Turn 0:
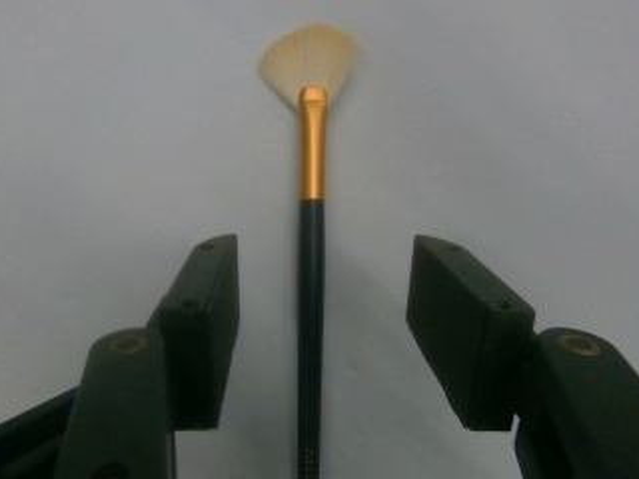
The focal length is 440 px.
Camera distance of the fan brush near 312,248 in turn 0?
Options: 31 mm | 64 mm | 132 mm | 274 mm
132 mm
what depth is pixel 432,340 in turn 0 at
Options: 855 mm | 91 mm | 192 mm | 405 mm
91 mm
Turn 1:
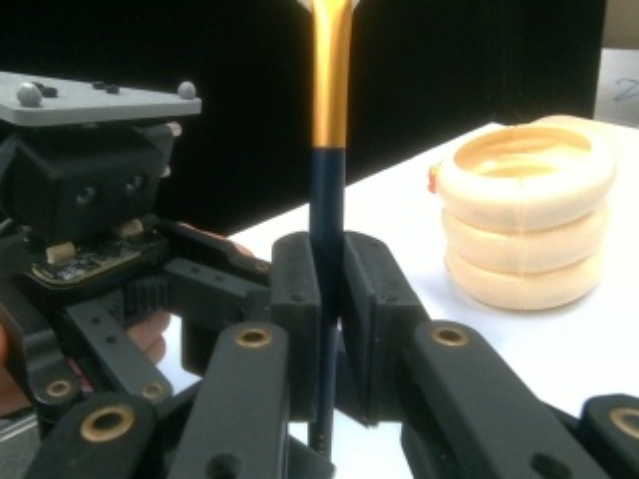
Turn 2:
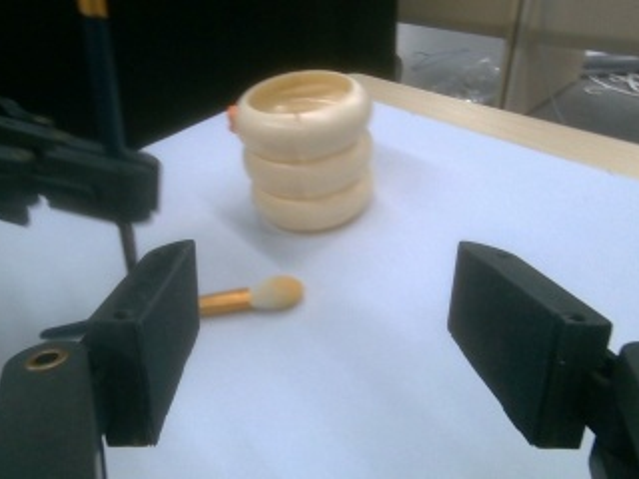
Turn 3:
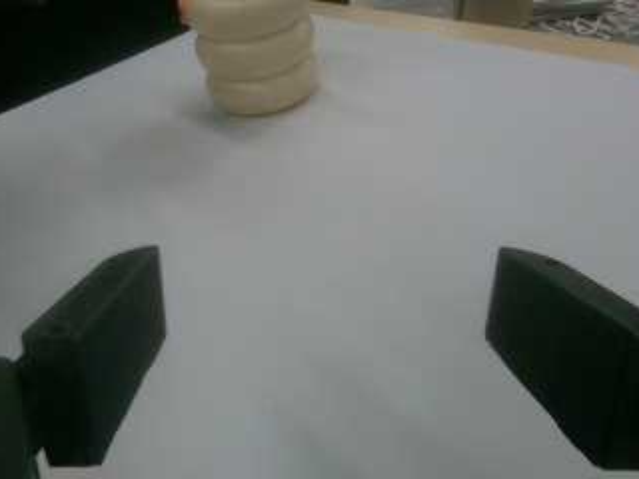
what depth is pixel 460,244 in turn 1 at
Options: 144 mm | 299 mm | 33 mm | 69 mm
299 mm
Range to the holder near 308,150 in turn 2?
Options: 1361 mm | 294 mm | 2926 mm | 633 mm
294 mm
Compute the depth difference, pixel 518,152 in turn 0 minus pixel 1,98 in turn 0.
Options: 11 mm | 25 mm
25 mm
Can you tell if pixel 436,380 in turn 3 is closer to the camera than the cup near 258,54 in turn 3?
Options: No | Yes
Yes
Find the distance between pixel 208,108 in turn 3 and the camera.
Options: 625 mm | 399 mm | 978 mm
399 mm
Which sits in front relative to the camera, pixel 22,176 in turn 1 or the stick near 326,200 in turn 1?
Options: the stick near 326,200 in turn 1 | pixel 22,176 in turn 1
the stick near 326,200 in turn 1
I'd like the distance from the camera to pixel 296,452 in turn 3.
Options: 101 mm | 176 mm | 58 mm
176 mm
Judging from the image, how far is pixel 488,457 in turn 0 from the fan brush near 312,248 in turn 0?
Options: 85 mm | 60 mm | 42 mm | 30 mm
85 mm
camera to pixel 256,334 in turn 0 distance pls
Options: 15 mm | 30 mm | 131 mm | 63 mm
131 mm
